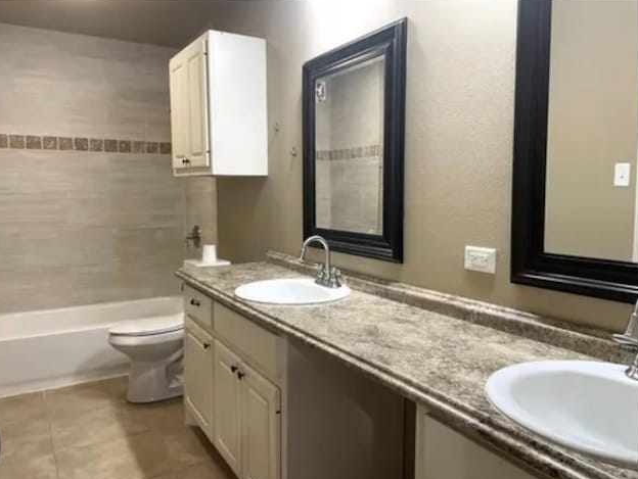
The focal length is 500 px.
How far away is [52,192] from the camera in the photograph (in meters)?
3.70

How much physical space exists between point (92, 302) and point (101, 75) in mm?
1756

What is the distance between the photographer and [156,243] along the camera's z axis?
416 cm

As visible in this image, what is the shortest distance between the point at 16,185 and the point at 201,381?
229cm

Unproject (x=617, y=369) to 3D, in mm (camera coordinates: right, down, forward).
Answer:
(664, 289, 1121)

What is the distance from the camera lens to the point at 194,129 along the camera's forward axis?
276cm

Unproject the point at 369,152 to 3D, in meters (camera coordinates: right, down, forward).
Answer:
(0.21, -0.36, 2.06)

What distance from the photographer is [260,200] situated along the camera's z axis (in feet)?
9.68

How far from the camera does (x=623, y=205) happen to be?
124 cm

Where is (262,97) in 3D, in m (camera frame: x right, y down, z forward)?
(-0.31, -0.78, 2.76)

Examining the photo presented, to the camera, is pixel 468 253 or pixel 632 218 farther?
pixel 468 253

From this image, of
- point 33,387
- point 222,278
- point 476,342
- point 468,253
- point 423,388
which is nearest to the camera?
point 423,388

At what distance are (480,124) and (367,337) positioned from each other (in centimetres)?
75

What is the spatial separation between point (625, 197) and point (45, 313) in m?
3.77

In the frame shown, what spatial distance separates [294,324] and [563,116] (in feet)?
3.14

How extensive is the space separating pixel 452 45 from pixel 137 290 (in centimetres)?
330

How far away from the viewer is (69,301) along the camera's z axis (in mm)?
3822

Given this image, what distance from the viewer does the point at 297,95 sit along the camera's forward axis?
2535 mm

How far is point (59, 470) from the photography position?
2272 mm

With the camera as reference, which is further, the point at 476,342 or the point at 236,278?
the point at 236,278

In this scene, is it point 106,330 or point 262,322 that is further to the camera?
point 106,330

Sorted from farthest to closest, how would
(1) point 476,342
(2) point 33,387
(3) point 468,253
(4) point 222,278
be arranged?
(2) point 33,387
(4) point 222,278
(3) point 468,253
(1) point 476,342

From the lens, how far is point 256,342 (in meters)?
1.75
